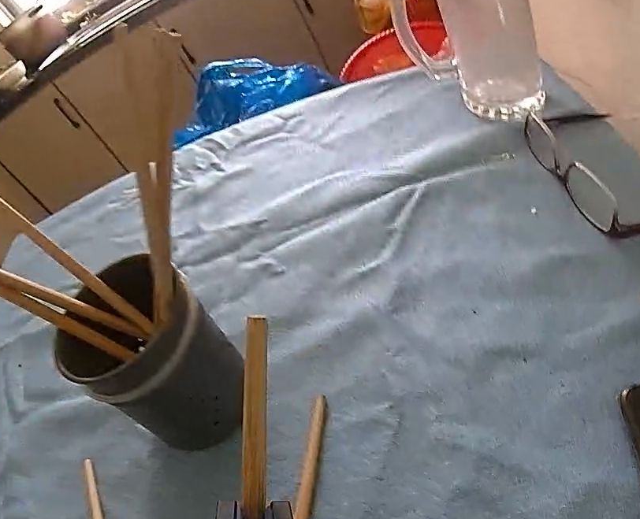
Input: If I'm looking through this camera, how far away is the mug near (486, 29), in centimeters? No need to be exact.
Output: 36 centimeters
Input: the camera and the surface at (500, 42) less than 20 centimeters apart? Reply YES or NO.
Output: NO
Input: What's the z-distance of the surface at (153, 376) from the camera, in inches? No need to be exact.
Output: 9 inches
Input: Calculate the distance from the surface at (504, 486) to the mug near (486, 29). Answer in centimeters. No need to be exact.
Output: 34 centimeters
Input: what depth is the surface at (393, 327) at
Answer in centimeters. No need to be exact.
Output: 29 centimeters
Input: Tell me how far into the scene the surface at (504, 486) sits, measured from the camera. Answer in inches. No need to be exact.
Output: 8 inches
